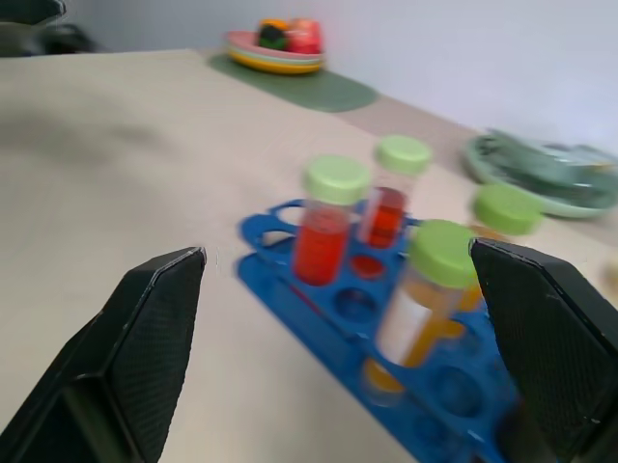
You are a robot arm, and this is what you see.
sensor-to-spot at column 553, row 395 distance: 0.068 metres.
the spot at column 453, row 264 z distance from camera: 0.153 metres.
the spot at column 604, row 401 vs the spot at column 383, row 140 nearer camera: The spot at column 604, row 401.
